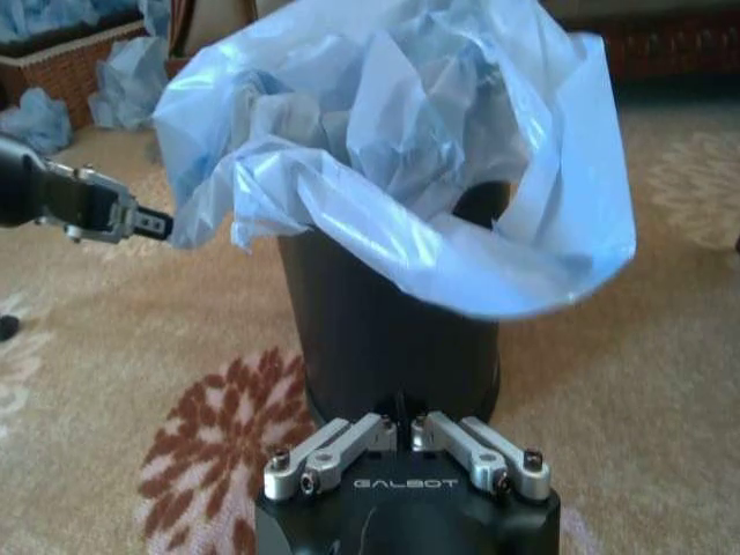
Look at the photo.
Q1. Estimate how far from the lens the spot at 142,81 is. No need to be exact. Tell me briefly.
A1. Relative to the camera, the spot at 142,81 sits at a depth of 103 centimeters.

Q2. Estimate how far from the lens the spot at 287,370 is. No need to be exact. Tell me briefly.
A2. Relative to the camera, the spot at 287,370 sits at a depth of 46 centimeters.

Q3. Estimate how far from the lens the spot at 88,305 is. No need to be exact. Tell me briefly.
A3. Relative to the camera, the spot at 88,305 sits at a depth of 59 centimeters.

